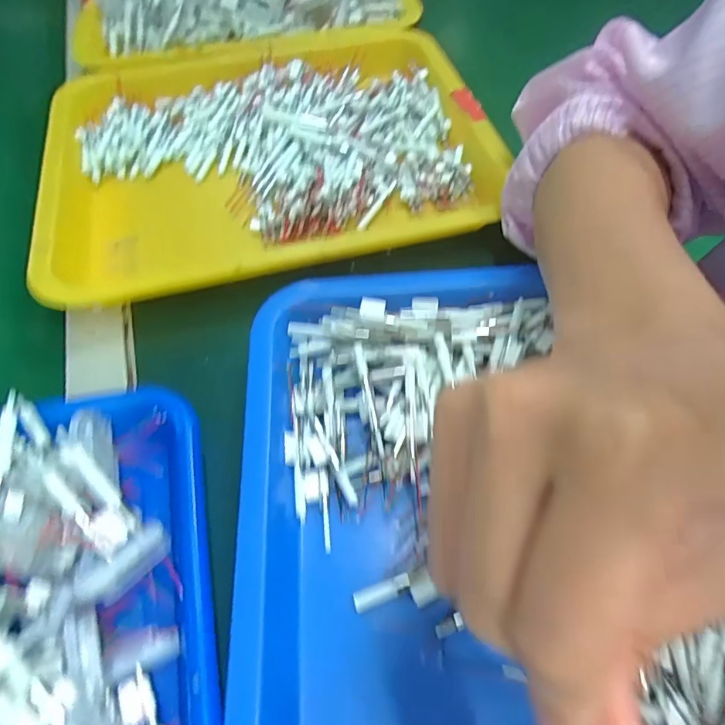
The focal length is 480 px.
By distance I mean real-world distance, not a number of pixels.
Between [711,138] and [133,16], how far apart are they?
49.5cm

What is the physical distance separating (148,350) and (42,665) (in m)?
0.183

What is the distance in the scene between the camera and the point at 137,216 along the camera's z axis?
364 millimetres

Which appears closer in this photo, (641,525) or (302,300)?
(641,525)

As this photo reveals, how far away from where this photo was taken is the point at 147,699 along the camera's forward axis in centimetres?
19.9

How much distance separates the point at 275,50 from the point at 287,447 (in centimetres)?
38.5

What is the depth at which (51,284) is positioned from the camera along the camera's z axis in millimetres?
296

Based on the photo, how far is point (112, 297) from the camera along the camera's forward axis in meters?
0.300

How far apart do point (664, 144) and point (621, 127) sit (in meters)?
0.022

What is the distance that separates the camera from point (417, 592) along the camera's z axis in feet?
0.728

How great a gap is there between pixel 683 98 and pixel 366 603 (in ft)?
0.852

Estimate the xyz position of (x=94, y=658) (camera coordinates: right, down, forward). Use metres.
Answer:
(-0.101, 0.112, 0.181)

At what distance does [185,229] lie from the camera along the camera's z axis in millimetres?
361

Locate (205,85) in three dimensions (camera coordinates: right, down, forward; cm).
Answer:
(-14.6, -25.6, 44.5)

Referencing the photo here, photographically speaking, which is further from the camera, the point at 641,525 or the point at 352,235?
the point at 352,235

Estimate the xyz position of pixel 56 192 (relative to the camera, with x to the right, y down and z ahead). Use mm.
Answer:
(-222, -123, 348)

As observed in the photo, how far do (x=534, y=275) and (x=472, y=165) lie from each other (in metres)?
0.121

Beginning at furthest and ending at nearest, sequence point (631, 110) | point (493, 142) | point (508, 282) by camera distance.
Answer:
point (493, 142) → point (508, 282) → point (631, 110)

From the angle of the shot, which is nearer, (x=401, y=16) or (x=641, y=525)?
(x=641, y=525)

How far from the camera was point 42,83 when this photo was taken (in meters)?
0.843

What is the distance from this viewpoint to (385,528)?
0.239 meters

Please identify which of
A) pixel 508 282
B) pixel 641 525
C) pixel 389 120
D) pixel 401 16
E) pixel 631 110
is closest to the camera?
pixel 641 525

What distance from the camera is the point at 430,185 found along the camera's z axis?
14.29 inches
